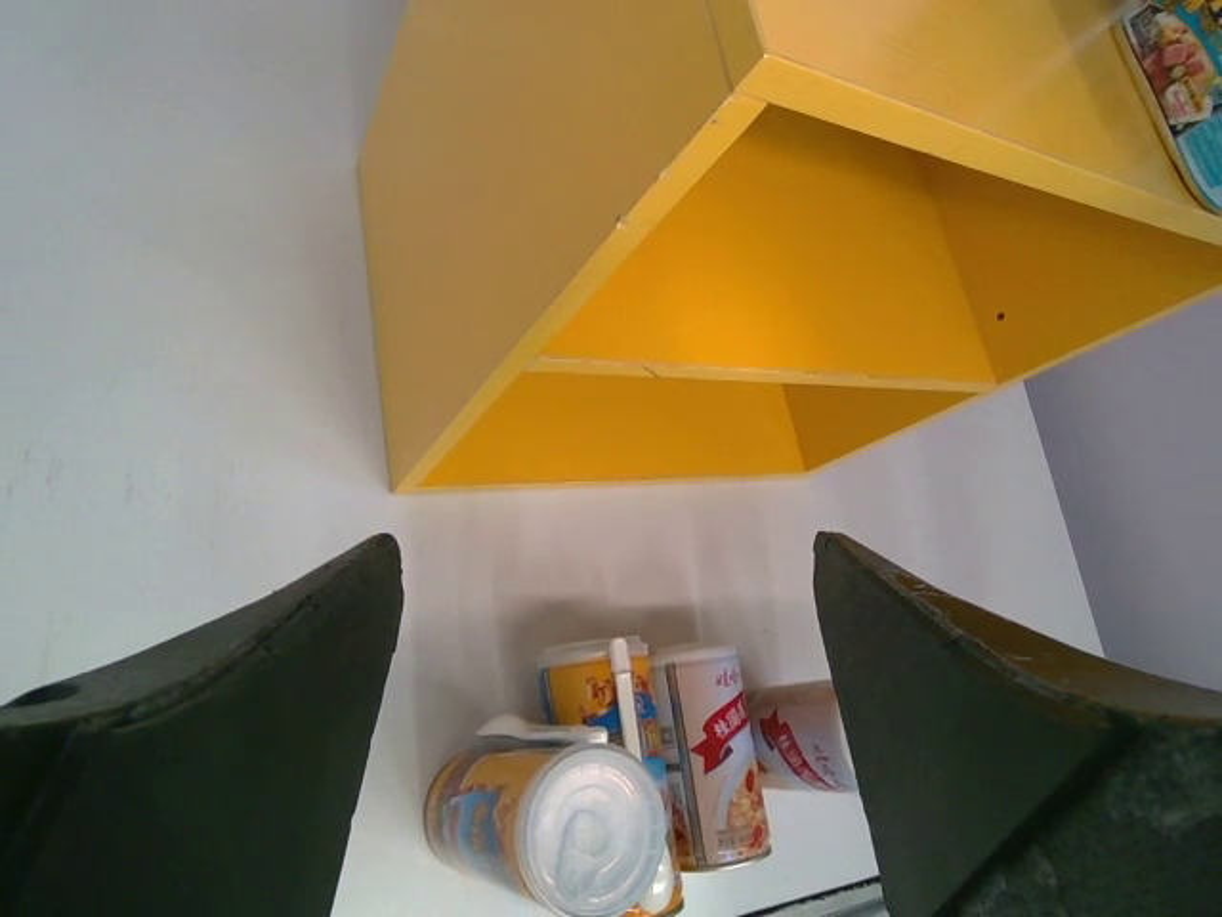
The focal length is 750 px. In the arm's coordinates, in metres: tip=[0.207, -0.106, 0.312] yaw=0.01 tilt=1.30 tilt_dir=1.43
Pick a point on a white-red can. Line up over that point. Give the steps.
White-red can: pixel (718, 816)
Where the gripper would land: (337, 685)
Gap right in the picture ~ 0.204 m
Gap up in the picture ~ -0.069 m
Picture right, in the arm's axes = (cos(yaw), sin(yaw)) = (cos(0.01), sin(0.01)) = (1.000, 0.010)
Picture up, in the arm's axes = (-sin(yaw), cos(yaw)) = (-0.010, 1.000)
Move = gap right * picture right + gap up * picture up = 0.204 * (1.000, 0.010) + (-0.069) * (-0.010, 1.000) = (0.205, -0.067) m
New position = tip + move = (0.207, -0.106) + (0.205, -0.067) = (0.412, -0.173) m
Distance to move = sqrt(0.205**2 + (-0.067)**2) = 0.216 m
Lined up before the move (within 0.02 m)? 0.216 >= 0.02, so no
